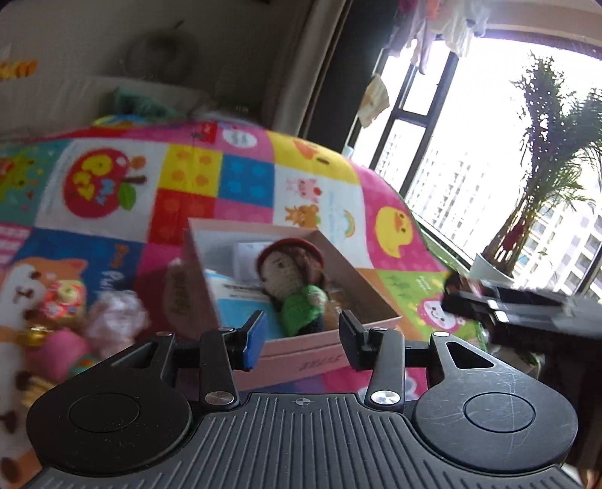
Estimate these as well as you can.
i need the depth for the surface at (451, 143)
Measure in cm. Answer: 229 cm or so.
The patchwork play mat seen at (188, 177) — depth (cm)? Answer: It's 42 cm away.
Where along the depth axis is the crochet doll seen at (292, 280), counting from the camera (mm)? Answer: 286 mm from the camera.
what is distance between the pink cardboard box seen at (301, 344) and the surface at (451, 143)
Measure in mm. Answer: Somewhere around 2728 mm.
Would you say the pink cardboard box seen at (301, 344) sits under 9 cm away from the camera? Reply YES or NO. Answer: NO
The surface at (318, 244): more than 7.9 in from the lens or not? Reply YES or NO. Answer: YES
